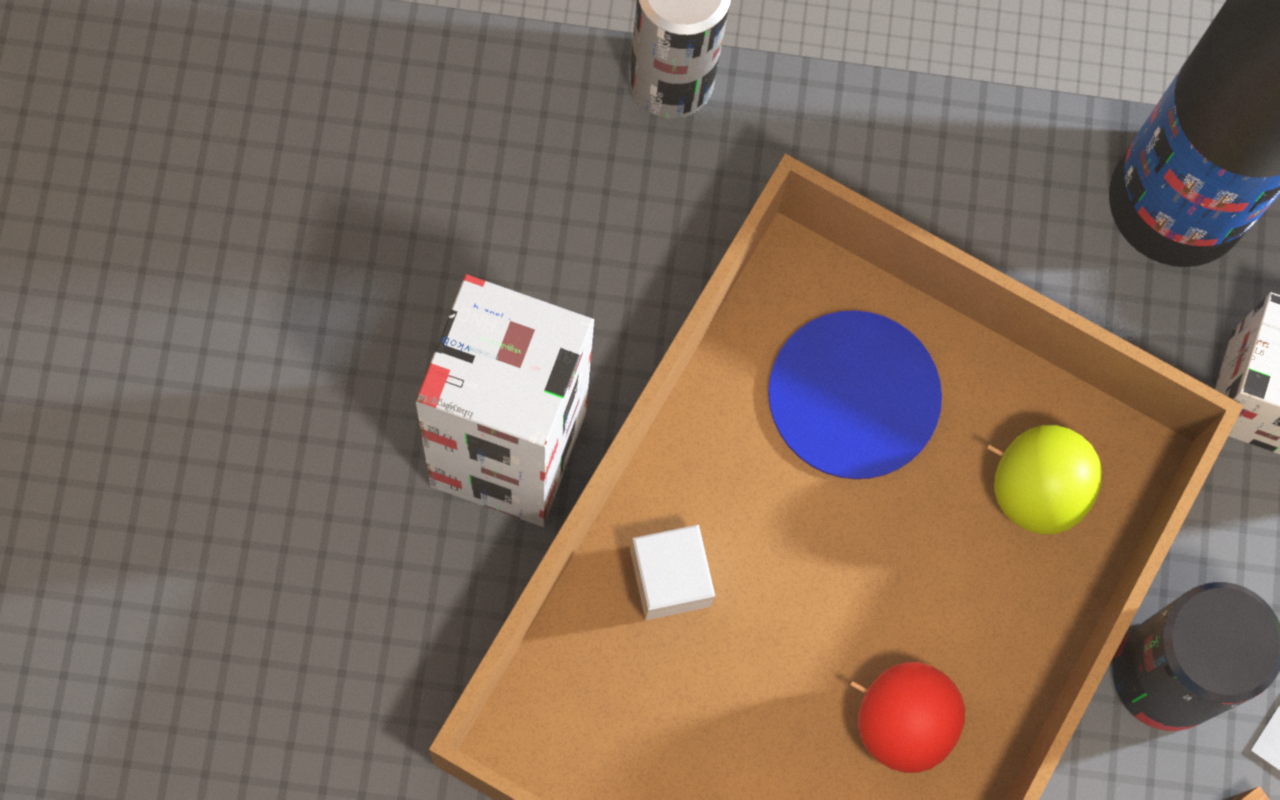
depth to the coaster near 855,395 (metres) ... 1.42
the block near 672,572 compared to the spot at pixel 1151,90, nearer ... block near 672,572
the box near 505,399 → the spot at pixel 531,770 length (metres) ... 0.25
measured depth of the box near 505,399 (metres) ... 1.21
the spot at pixel 531,770 camera range (metres) ... 1.35
the can near 1198,657 depth from viewpoint (metres) ... 1.27
the spot at pixel 523,430 distance from lens (metres) ... 1.21
camera depth of the spot at pixel 1118,187 (metres) ... 1.44
